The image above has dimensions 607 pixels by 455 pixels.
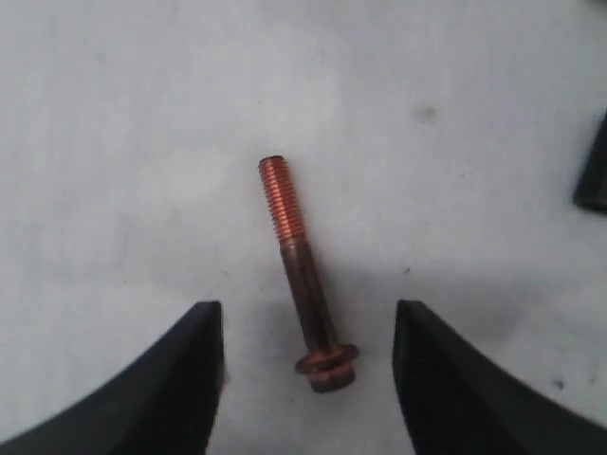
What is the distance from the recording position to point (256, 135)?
0.518ft

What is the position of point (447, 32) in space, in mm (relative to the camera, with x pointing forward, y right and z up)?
(163, 49, 60)

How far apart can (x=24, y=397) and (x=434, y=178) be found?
154 millimetres

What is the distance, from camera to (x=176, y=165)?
15.6 cm

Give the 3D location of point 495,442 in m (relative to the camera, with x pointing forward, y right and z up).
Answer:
(0.063, 0.025, -0.031)

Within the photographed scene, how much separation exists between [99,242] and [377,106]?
4.06 inches

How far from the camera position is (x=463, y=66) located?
163 mm

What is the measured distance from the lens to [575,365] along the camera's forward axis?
16.5 cm

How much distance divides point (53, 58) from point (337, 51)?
93mm

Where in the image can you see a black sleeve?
[594,175]

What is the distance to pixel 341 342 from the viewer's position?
0.524 feet

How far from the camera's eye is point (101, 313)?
154mm

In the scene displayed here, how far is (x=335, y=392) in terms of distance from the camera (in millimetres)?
160

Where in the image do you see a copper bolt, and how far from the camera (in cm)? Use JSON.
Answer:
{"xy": [302, 270], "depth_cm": 15.2}

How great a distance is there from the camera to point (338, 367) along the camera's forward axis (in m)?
0.146

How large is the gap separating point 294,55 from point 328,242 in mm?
64
